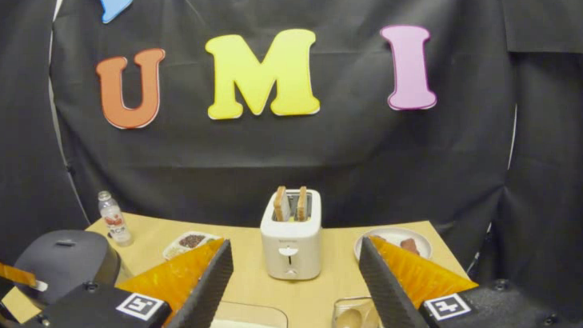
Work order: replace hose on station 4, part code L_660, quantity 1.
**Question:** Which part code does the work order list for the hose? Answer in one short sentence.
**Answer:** The part code for the hose is L_660.

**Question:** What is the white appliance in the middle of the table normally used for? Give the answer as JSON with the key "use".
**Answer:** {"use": "toasting slices of bread"}

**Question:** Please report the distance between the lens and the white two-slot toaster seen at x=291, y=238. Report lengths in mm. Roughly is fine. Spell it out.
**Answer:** four hundred ninety-five millimetres

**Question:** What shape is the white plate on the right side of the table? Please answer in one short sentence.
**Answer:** The white plate is round.

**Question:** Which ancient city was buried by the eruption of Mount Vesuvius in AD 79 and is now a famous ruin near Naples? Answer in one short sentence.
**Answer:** The city was Pompeii.

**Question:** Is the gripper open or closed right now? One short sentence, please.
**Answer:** The gripper is open.

